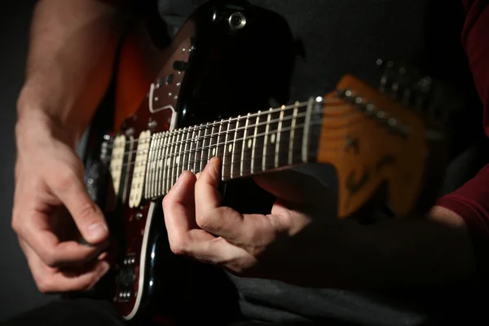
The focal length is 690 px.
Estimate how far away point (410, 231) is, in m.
0.760
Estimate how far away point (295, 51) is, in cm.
94.1
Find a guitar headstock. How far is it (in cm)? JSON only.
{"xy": [382, 144], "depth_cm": 60.7}
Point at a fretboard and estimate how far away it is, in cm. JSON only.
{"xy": [234, 146], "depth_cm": 74.8}
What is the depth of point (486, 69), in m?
0.777
